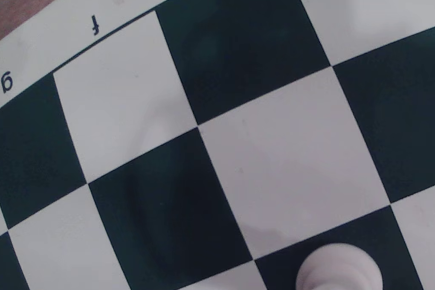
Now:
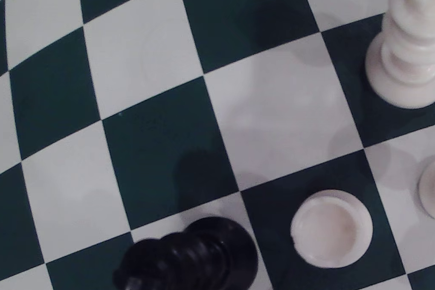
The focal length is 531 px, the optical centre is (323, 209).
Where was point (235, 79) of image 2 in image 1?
out of view
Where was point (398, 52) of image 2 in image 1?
out of view
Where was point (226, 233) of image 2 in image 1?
out of view
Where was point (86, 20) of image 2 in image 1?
out of view
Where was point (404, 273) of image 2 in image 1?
out of view
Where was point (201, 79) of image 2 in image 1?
out of view
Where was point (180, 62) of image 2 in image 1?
out of view
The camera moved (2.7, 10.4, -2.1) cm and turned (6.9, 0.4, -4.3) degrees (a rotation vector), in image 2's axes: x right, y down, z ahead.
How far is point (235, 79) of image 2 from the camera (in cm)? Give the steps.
Same point in image 1: out of view, so can't triangulate
Estimated depth ≈ 15.1 cm
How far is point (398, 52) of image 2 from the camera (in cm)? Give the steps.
Same point in image 1: out of view, so can't triangulate
Estimated depth ≈ 11.3 cm
